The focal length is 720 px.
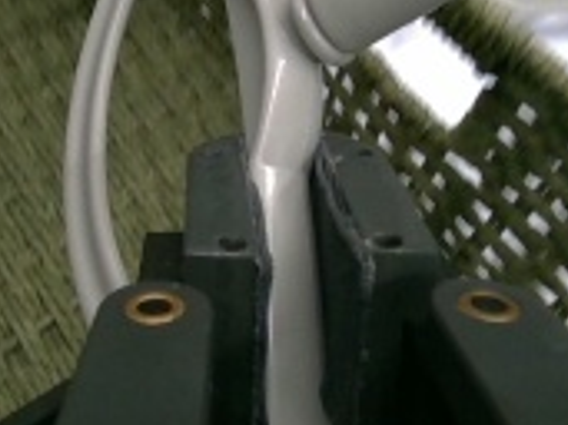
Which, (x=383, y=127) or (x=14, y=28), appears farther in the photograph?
(x=14, y=28)

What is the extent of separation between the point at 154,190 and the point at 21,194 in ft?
0.152

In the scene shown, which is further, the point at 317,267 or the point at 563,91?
the point at 563,91

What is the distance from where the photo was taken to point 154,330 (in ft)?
0.220

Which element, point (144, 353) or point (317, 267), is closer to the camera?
point (144, 353)

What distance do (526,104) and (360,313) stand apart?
0.364 feet

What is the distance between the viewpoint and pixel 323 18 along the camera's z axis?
90 millimetres

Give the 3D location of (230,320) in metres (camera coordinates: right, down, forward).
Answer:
(-0.006, 0.011, 0.078)

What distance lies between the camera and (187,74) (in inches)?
10.82

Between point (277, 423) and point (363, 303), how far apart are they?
0.069ft

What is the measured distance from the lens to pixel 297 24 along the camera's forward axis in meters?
0.092

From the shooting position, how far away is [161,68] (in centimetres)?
27.4

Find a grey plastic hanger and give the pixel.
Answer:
(267, 18)

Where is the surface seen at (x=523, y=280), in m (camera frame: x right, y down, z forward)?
(0.064, 0.018, 0.204)

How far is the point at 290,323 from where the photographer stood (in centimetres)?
8.9

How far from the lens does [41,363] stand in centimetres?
22.3

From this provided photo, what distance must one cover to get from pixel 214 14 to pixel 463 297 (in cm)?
22.0

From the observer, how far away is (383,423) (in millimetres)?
81
